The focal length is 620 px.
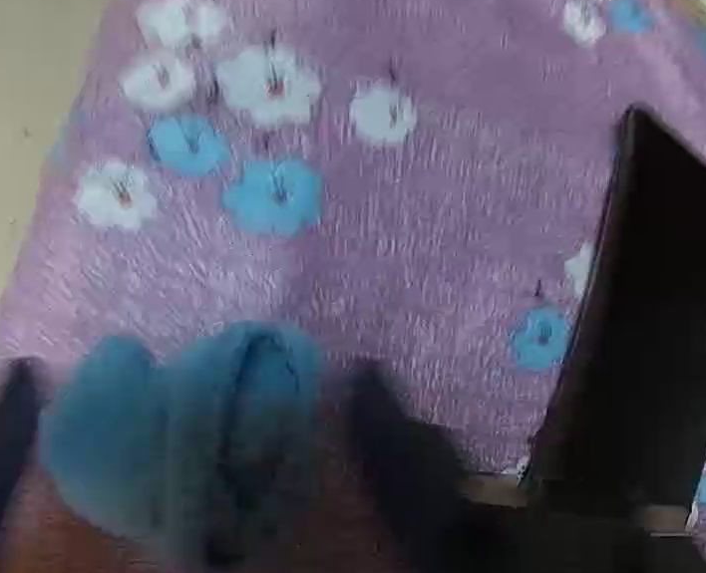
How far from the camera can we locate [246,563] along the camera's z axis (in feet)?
0.450

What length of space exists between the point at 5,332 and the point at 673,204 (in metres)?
0.233

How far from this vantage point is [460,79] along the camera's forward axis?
0.201m

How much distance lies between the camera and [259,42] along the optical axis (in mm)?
170

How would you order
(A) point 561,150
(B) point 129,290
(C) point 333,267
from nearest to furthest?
1. (B) point 129,290
2. (C) point 333,267
3. (A) point 561,150

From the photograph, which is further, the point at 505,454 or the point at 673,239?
the point at 673,239

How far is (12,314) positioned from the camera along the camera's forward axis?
135mm

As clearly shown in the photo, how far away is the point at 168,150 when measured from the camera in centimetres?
15.2

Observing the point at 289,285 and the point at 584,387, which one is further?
the point at 584,387

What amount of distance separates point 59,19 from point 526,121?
3.225 feet

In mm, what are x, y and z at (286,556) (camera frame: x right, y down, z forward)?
(-13, 67, 142)

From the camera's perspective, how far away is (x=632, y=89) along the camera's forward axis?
24.2 centimetres

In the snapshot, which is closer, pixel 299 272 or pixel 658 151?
pixel 299 272

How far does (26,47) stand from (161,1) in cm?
91.2

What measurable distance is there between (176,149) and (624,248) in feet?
0.501

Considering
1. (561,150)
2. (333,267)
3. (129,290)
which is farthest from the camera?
(561,150)

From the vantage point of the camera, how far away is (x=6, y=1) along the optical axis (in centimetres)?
87.6

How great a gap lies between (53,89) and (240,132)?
0.887 metres

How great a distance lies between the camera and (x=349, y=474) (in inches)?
6.03

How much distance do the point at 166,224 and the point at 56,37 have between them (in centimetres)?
96.5

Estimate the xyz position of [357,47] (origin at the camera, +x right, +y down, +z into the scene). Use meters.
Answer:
(0.004, -0.076, 0.186)

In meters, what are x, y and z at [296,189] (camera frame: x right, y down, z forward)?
(-0.015, -0.026, 0.163)

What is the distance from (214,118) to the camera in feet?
0.521
